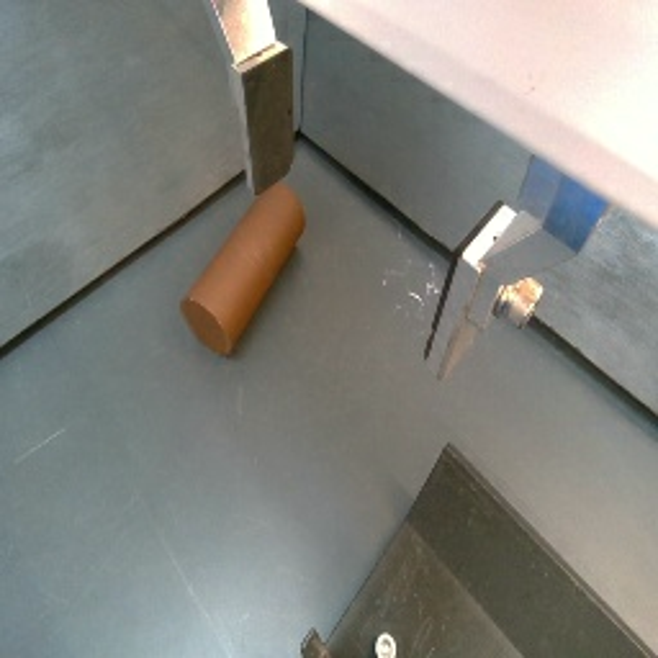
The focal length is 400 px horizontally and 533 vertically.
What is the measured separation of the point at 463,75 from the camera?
0.07 meters

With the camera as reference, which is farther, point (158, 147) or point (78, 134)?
point (158, 147)

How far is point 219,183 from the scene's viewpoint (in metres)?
0.35

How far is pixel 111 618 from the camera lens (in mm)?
205

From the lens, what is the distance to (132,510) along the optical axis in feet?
0.76

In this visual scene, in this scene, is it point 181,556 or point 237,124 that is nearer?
point 181,556

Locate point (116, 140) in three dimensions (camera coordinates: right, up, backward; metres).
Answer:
(-0.156, 0.110, -0.304)

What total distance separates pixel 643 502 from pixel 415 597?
146 mm

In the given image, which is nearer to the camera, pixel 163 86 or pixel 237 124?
pixel 163 86

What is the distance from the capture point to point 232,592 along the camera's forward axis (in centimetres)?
21.1

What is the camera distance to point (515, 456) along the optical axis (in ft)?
0.81

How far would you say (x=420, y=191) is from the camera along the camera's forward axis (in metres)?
0.33

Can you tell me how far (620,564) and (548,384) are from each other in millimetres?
87

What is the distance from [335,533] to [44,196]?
0.26 m

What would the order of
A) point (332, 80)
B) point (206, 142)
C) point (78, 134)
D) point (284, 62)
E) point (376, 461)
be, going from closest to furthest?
1. point (284, 62)
2. point (376, 461)
3. point (78, 134)
4. point (206, 142)
5. point (332, 80)

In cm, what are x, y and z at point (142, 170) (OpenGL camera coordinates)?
(-14.1, 9.5, -31.5)

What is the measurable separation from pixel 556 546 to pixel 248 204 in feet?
0.95

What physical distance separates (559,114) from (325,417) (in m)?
0.21

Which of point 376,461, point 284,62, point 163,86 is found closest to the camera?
point 284,62

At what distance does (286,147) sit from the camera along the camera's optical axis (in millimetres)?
133

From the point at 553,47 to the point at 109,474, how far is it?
0.26m

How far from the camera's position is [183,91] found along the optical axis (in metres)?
0.33

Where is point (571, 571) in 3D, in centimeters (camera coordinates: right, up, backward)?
(11.4, -8.2, -18.2)
